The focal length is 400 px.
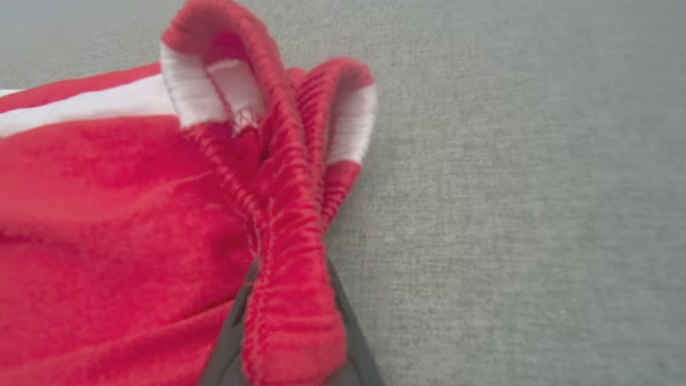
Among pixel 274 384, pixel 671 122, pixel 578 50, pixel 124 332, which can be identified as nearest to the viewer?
pixel 274 384

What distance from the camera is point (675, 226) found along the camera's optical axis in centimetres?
9.3

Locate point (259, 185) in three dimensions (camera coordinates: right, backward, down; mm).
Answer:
(-20, -93, -2)

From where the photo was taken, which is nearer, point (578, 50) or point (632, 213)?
point (632, 213)

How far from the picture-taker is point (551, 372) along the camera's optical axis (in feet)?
0.253

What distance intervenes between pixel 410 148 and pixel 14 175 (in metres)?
0.122

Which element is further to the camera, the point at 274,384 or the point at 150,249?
the point at 150,249

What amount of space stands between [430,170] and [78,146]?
10.5 cm

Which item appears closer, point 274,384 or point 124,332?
point 274,384

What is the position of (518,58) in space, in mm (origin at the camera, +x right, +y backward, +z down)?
(55, -139, -42)

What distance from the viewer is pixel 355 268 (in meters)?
0.097

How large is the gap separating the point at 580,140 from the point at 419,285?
0.191ft

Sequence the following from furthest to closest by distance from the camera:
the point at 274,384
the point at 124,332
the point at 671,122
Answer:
the point at 671,122
the point at 124,332
the point at 274,384

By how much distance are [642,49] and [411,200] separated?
0.288 ft

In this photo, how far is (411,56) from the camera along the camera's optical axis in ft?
0.494

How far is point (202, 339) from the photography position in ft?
0.266

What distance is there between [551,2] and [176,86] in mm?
138

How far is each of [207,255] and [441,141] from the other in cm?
7.2

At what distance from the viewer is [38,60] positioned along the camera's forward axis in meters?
0.219

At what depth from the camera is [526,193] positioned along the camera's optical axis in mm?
104

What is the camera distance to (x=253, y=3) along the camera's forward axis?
21.2 centimetres

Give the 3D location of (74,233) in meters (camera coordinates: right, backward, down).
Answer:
(-0.070, -0.095, 0.010)

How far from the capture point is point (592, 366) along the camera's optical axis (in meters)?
0.077
